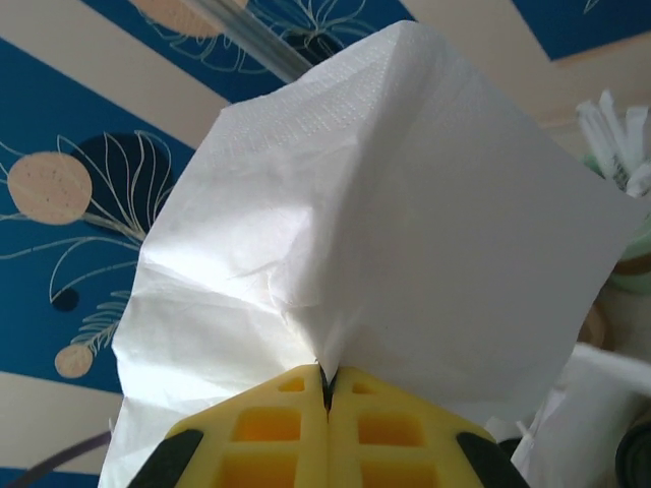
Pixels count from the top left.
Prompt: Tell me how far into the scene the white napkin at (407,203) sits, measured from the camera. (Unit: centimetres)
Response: The depth is 12.3 cm.

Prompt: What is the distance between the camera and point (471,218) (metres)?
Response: The camera is 0.131 m from point (471,218).

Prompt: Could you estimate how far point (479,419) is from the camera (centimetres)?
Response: It's roughly 12.8 cm from the lens.

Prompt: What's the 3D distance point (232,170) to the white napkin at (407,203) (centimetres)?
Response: Straight line: 5.6 cm.

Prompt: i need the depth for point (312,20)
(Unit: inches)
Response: About 25.4 in from the camera.

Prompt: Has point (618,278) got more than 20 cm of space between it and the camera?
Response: Yes.

